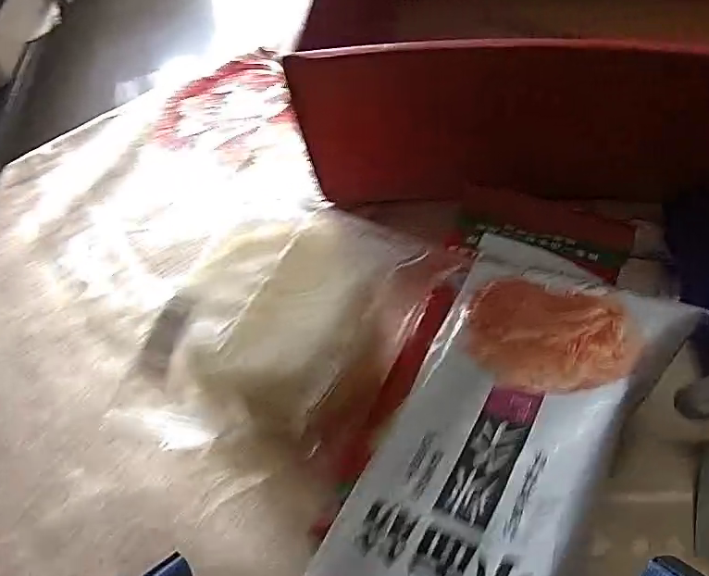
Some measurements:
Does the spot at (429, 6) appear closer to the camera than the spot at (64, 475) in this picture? No
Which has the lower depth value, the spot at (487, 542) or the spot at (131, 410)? The spot at (487, 542)
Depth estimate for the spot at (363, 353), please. Around 18.0 centimetres
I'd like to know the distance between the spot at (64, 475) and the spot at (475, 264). Around 14.8 centimetres
